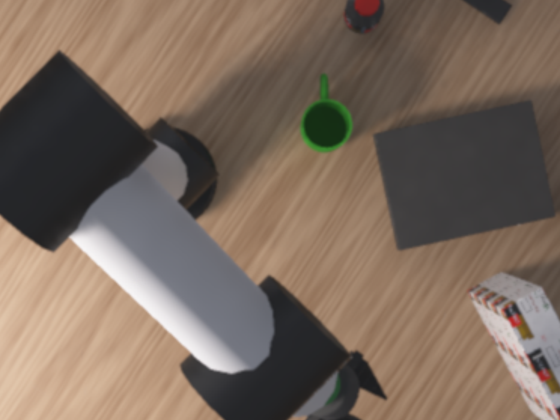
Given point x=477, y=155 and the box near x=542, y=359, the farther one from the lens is point x=477, y=155.
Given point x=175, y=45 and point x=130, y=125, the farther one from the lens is point x=175, y=45.
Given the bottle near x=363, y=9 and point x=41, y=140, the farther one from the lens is the bottle near x=363, y=9.
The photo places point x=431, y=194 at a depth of 1.69 metres.
